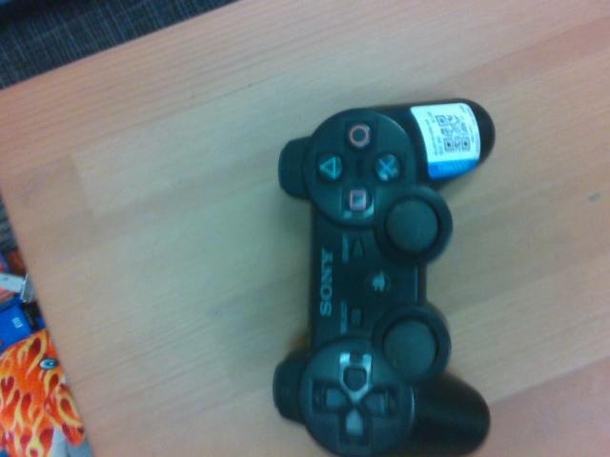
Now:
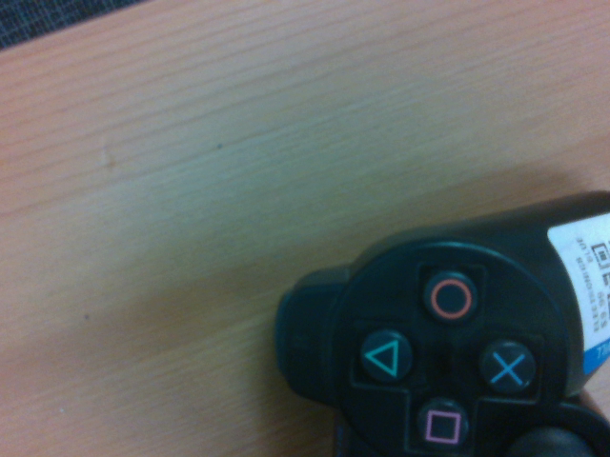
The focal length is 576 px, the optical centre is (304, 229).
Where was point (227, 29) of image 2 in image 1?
[253, 23]
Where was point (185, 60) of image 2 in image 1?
[231, 40]
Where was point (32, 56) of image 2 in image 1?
[153, 41]
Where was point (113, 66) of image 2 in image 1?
[194, 45]
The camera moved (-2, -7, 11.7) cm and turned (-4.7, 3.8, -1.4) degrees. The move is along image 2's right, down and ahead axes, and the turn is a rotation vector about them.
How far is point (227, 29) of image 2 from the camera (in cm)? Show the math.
Same point in image 1: (253, 23)
Lens distortion: small
Corrected for the turn = (253, 23) rotated by (4.7, -3.8, 1.4) degrees = (218, -36)
Disparity in y = -36 - 29 = -65 px
Pixels from centre = -36 - 229 = -265 px
Depth = (focal length × move down - pixels from centre × move ahead) / disparity = (576 × (-7) - (-265) × 11.7) / (-65) = (-4032 - (-3100.5)) / (-65) = -931.5 / (-65) = 14.3 cm
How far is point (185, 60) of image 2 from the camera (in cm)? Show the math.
Same point in image 1: (231, 40)
Lens distortion: small
Corrected for the turn = (231, 40) rotated by (4.7, -3.8, 1.4) degrees = (194, -19)
Disparity in y = -19 - 60 = -79 px
Pixels from centre = -19 - 229 = -248 px
Depth = (focal length × move down - pixels from centre × move ahead) / disparity = (576 × (-7) - (-248) × 11.7) / (-79) = (-4032 - (-2901.6)) / (-79) = -1130.4 / (-79) = 14.3 cm
